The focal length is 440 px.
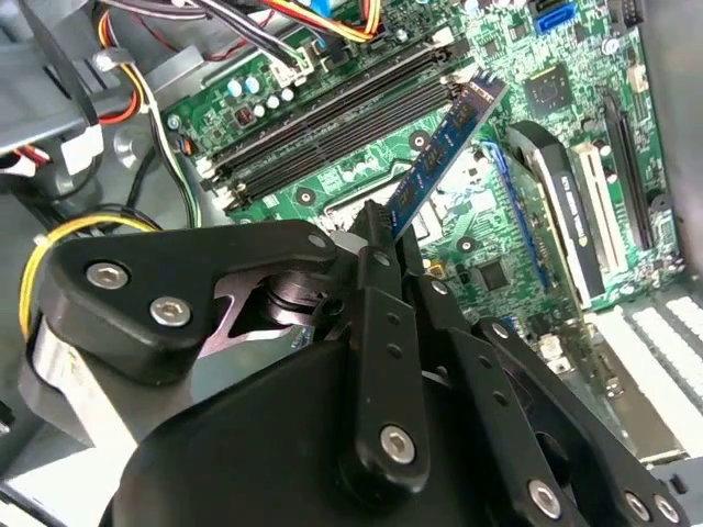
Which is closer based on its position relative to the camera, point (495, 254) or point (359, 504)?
point (359, 504)

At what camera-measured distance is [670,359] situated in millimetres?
248

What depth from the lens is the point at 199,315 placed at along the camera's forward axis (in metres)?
0.076

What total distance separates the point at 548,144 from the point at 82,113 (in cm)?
19.5

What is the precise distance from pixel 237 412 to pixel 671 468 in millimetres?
232

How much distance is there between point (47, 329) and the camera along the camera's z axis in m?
0.072

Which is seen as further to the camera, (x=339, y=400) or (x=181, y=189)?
(x=181, y=189)

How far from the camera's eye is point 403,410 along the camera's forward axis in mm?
72

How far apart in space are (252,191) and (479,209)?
139 mm

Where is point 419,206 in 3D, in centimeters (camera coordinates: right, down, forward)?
(2.4, -1.8, 15.1)

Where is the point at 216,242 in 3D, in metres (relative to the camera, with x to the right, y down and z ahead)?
(-0.029, -0.004, 0.096)

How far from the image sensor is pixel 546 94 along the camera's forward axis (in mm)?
231

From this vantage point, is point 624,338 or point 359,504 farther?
point 624,338

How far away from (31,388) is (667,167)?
0.308m

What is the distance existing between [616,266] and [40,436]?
325mm

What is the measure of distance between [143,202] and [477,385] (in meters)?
0.263

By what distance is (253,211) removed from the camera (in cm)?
27.3

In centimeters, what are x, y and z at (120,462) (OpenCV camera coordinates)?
(-3.5, 3.1, 6.6)

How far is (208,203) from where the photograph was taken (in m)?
0.282

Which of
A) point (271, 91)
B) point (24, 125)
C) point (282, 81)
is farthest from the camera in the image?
point (271, 91)

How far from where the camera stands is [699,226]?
25.3 centimetres

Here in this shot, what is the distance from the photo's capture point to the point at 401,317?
9.7cm

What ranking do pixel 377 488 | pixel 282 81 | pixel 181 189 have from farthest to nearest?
pixel 181 189
pixel 282 81
pixel 377 488
